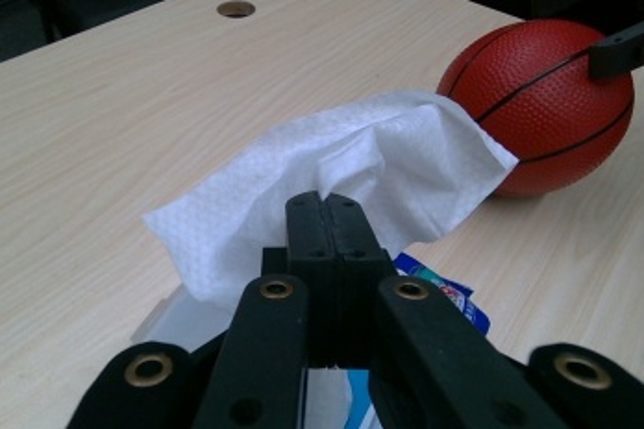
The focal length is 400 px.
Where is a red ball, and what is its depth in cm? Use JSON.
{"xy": [552, 113], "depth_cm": 24.1}
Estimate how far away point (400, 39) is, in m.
0.480
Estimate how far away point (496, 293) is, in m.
0.269
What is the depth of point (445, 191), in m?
0.136
